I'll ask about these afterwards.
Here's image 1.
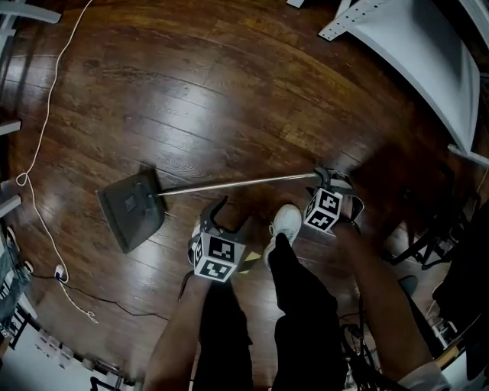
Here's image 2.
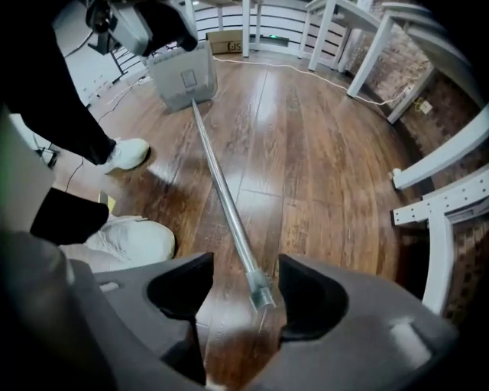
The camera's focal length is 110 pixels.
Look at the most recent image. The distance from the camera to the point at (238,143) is 30.0 centimeters.
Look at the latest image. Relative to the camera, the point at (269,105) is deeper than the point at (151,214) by 12.9 centimeters.
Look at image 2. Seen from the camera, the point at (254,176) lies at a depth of 26.8 centimeters.
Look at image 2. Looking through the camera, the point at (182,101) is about 34.6 centimeters away.
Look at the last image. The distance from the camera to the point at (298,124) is 33.4 centimeters.
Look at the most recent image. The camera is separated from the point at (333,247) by 21.7 centimeters.
